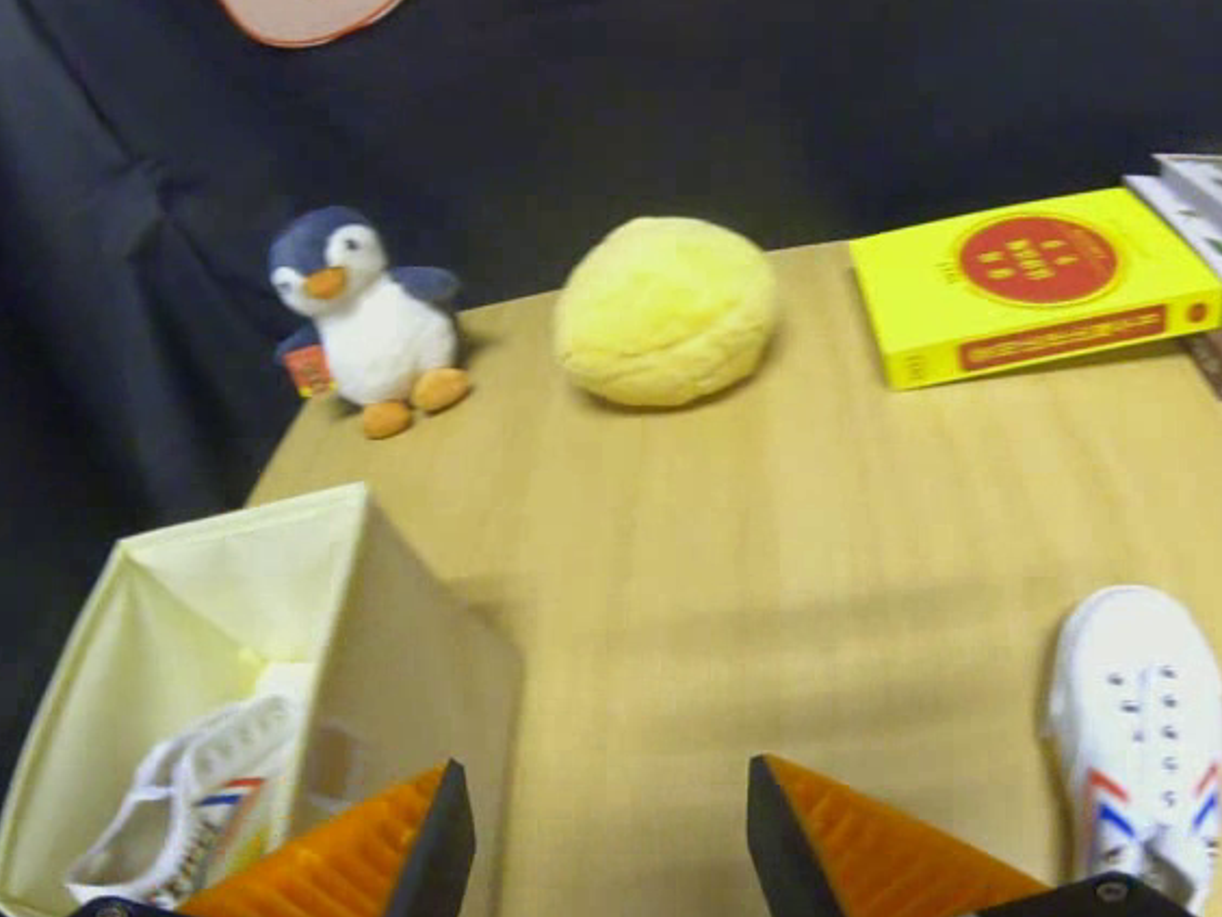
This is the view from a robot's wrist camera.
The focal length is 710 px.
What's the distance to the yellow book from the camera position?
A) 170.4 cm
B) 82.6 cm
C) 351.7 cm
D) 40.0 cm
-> D
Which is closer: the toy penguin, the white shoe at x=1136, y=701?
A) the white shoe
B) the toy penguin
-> A
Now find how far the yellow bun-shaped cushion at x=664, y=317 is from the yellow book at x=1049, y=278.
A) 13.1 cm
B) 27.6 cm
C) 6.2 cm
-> B
